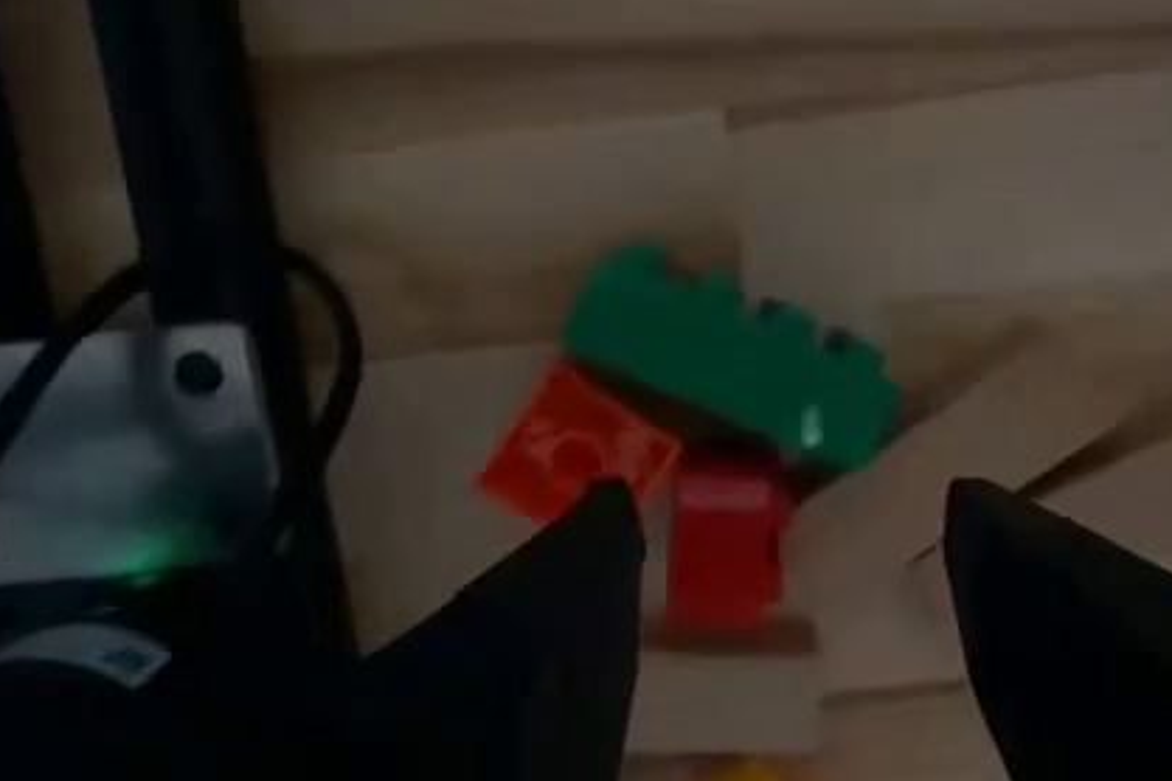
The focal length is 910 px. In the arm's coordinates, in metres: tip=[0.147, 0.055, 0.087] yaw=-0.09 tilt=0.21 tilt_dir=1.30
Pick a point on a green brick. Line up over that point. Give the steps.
Green brick: pixel (788, 377)
Spot straight below the gripper: (758, 406)
Gap right in the image: about 0.006 m
Gap up in the image: about 0.006 m
Image right, in the arm's axes = (cos(yaw), sin(yaw)) = (cos(-0.09), sin(-0.09)) = (0.996, -0.090)
Image up, in the arm's axes = (-sin(yaw), cos(yaw)) = (0.090, 0.996)
Move = gap right * image right + gap up * image up = 0.006 * (0.996, -0.090) + 0.006 * (0.090, 0.996) = (0.007, 0.005) m
Target = tip + move = (0.147, 0.055) + (0.007, 0.005) = (0.154, 0.060) m
Distance to move = sqrt(0.007^2 + 0.005^2) = 0.009 m
Lined up already (within 0.02 m)? 0.009 < 0.02, so yes
